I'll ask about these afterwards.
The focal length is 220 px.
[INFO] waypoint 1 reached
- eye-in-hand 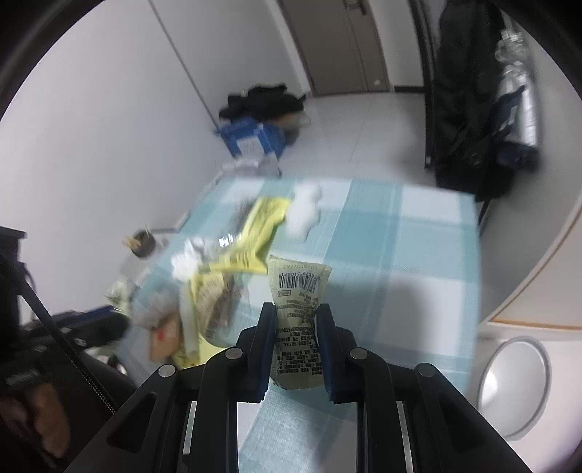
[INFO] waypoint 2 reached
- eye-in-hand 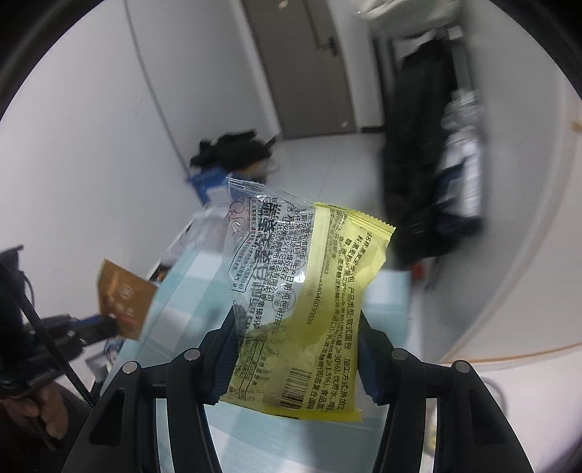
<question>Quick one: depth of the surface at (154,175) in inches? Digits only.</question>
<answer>38.7</answer>
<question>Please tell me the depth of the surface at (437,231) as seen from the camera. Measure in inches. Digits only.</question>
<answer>13.2</answer>
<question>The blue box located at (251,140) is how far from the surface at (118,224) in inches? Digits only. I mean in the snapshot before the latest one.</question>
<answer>33.8</answer>
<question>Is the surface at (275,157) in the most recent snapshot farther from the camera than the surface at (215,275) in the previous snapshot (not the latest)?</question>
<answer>Yes.</answer>
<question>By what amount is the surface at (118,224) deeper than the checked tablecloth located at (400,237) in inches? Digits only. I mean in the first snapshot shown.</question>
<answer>21.1</answer>
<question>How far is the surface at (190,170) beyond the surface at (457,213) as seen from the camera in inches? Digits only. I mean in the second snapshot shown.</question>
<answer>38.2</answer>
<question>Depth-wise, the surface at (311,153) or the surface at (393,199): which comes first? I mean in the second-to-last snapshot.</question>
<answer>surface at (393,199)</answer>
